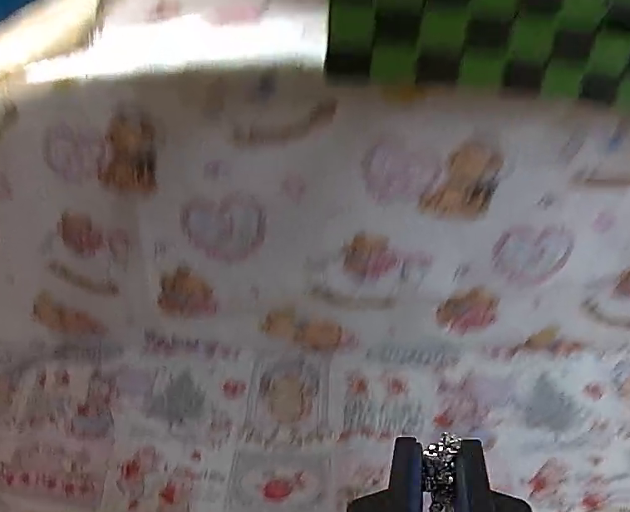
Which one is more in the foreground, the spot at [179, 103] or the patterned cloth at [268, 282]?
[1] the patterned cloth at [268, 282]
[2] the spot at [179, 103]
2
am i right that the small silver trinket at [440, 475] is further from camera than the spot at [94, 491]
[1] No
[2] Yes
1
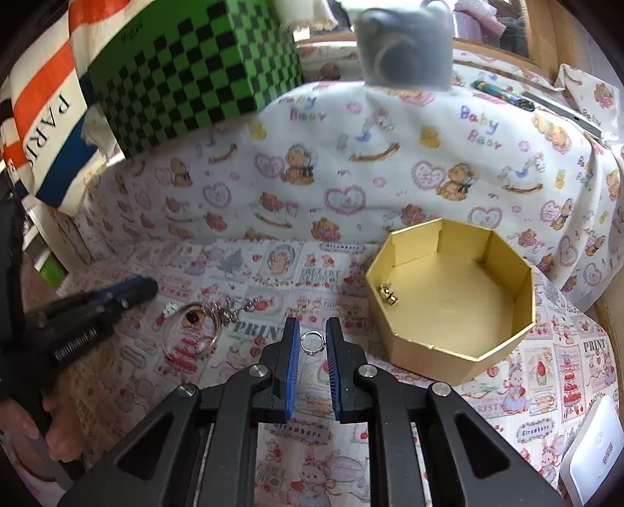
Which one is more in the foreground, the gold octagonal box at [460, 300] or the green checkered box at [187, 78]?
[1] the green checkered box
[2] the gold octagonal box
1
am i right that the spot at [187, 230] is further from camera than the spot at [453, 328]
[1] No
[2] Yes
2
